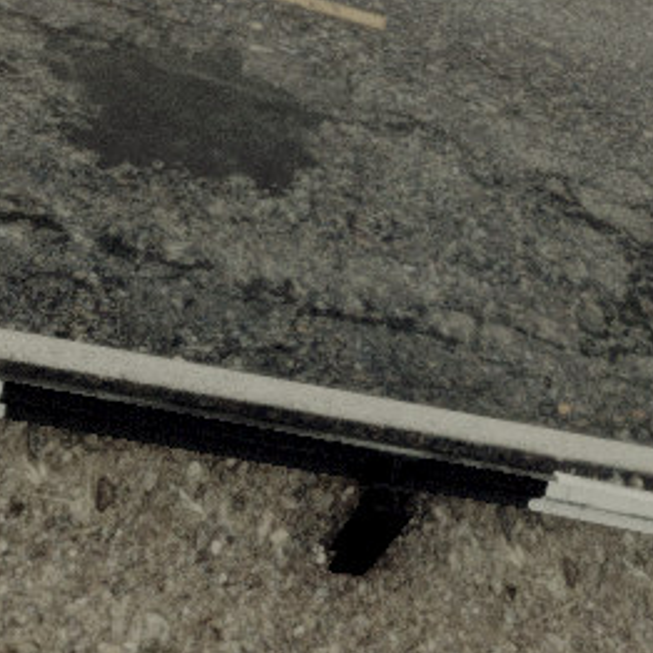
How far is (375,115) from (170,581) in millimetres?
3584

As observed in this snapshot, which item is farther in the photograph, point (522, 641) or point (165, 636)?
point (522, 641)

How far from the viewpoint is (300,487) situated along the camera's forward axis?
4.19m

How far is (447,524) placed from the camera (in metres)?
4.25

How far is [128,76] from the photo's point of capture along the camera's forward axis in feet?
17.9

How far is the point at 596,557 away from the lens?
4.34m

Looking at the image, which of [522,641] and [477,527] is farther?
[477,527]

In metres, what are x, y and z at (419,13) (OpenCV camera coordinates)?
(0.83, -2.66, 6.81)

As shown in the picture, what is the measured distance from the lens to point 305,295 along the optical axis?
4762 mm

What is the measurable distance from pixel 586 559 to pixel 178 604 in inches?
87.3

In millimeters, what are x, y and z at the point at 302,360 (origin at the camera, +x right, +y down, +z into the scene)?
(-114, 192, 4512)

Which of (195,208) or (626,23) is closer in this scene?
(195,208)

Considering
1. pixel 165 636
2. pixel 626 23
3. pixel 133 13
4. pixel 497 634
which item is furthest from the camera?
pixel 626 23

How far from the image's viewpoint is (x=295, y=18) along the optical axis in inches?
248

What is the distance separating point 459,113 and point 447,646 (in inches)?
155

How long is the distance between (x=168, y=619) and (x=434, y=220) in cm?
303

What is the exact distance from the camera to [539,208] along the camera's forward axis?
5.68 m

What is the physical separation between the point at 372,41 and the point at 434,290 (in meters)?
2.48

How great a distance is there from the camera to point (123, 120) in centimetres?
522

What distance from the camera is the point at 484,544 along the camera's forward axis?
424 cm

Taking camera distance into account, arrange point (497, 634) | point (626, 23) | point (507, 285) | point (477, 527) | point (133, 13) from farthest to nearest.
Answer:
1. point (626, 23)
2. point (133, 13)
3. point (507, 285)
4. point (477, 527)
5. point (497, 634)

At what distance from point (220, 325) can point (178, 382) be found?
0.44m

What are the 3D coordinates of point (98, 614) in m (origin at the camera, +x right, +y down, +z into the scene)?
(-1.00, 1.29, 3.64)
